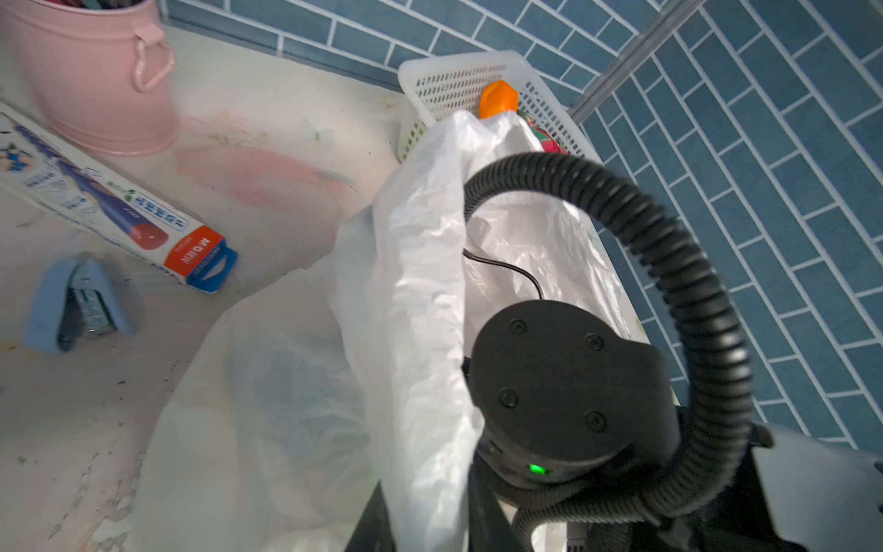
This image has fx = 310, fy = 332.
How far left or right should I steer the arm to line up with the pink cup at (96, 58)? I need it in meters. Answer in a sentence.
Relative to the jaws, the side-to-side position of the pink cup at (96, 58) is 0.229 m to the left.

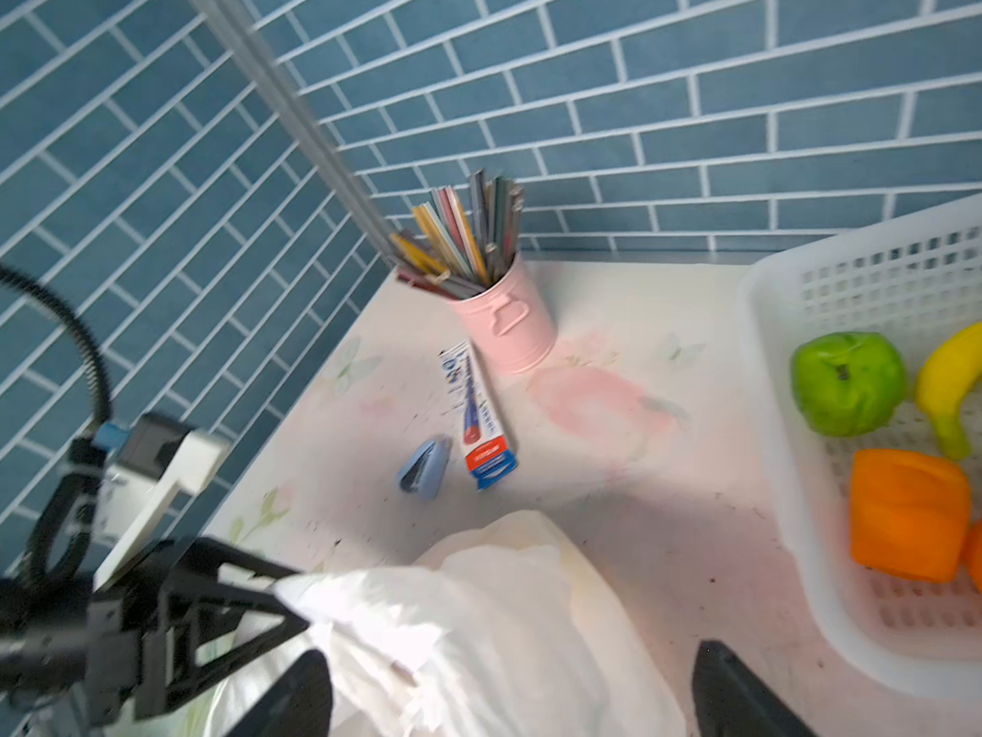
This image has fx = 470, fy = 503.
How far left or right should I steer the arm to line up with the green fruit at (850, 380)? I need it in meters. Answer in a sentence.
Relative to the jaws, the side-to-side position of the green fruit at (850, 380) is 0.235 m to the right.

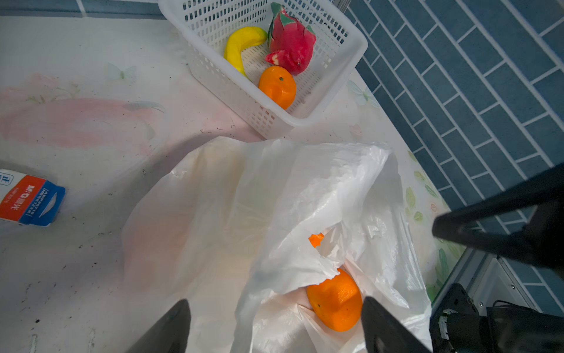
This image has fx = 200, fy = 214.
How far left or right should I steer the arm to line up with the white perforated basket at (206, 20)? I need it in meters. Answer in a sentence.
Relative to the jaws, the side-to-side position of the white perforated basket at (206, 20) is 0.118 m to the left.

